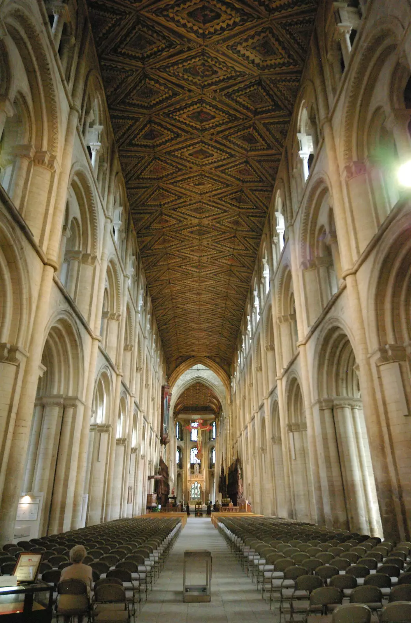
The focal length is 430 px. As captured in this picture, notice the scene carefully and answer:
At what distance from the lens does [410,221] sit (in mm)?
8102

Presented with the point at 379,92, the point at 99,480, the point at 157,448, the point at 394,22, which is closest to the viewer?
the point at 394,22

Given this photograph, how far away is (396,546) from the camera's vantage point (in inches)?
274

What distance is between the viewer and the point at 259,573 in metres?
6.28

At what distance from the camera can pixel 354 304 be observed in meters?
10.2

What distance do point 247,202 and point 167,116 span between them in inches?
244

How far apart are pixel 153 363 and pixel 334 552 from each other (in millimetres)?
25472

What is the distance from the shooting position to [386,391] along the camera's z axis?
29.8 feet

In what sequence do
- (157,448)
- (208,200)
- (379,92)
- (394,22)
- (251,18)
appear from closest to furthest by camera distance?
1. (394,22)
2. (379,92)
3. (251,18)
4. (208,200)
5. (157,448)

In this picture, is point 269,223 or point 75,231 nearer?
point 75,231

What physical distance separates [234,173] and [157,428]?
21417 millimetres

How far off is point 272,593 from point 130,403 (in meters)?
16.2

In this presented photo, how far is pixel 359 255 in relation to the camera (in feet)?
33.7

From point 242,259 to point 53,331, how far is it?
606 inches

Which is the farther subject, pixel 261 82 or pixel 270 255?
pixel 270 255

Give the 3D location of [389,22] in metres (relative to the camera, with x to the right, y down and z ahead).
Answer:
(3.67, -5.76, 8.62)

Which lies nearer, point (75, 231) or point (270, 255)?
point (75, 231)

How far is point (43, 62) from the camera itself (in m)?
9.99

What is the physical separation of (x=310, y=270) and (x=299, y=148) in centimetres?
466

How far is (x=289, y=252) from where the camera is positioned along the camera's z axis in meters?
16.9

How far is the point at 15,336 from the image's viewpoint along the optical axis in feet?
29.2

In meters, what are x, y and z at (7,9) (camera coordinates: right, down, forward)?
(-3.76, -5.74, 8.22)

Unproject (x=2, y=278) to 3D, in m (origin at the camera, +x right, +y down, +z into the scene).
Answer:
(-4.12, -0.67, 8.79)
